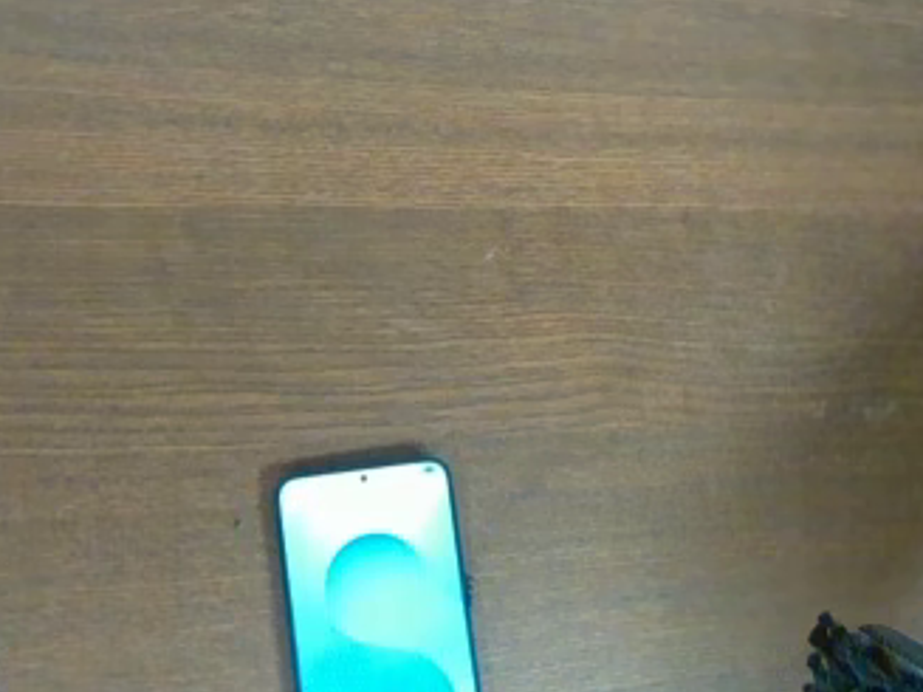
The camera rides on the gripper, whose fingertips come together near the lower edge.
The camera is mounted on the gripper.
Tell me how much farther the gripper must advance to line up with the phone at (373,566). (Unit: inches) Tell me briefly.
Looks like 9.1 inches.
In the left-right direction, how far is the phone at (373,566) from the fingers? (Unit: inches) Tell me briefly.
Something like 0.7 inches to the left.
